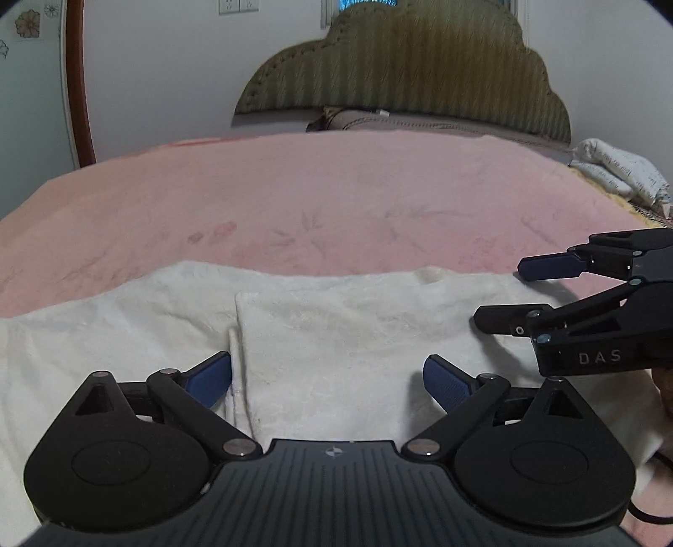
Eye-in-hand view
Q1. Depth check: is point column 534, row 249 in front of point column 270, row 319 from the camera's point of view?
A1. no

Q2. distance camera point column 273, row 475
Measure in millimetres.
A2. The photo places point column 273, row 475 at a depth of 52 mm.

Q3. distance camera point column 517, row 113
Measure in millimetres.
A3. The range from the camera to point column 517, row 113 is 1326 mm.

